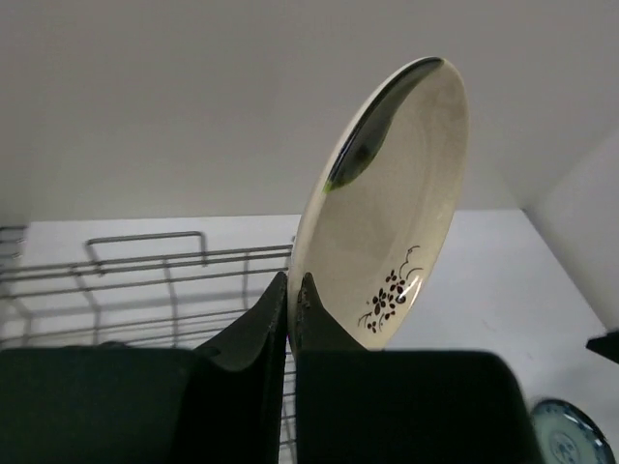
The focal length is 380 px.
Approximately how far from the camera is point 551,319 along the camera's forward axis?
0.776 m

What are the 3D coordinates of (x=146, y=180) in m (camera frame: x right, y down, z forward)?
(-0.269, -0.091, 0.624)

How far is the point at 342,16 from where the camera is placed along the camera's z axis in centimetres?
47.6

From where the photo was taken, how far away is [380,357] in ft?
0.111

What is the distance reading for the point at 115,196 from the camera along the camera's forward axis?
0.639 metres

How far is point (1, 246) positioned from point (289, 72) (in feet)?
1.784

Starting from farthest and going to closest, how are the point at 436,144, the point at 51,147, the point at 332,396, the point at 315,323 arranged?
the point at 51,147, the point at 436,144, the point at 315,323, the point at 332,396

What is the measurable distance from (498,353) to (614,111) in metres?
0.531

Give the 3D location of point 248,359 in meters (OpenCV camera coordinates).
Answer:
(-0.011, 0.022, 0.068)

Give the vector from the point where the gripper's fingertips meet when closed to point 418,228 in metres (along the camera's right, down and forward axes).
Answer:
(0.070, -0.021, 0.073)

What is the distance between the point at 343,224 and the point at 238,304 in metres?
0.495

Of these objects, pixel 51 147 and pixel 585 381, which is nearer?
pixel 51 147

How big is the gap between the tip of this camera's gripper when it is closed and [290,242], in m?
0.592

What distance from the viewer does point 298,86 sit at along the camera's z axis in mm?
544

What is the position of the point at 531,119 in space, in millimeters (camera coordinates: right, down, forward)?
(418, -219, 709)

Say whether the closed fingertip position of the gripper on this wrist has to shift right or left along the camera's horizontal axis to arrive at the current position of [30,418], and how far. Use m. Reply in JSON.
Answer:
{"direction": "left", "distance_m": 0.017}

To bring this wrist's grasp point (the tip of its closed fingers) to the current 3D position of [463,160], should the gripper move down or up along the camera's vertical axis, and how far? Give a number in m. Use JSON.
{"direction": "up", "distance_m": 0.058}

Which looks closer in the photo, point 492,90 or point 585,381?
point 492,90

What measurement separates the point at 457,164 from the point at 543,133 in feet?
2.244

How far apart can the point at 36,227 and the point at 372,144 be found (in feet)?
2.231

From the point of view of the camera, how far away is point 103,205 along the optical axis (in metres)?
0.647

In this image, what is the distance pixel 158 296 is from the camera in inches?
24.07

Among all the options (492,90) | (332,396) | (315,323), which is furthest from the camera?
(492,90)

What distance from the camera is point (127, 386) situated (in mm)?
32

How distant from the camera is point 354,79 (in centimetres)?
55.5

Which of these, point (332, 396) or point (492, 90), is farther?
point (492, 90)

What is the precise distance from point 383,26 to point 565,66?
1.145 feet
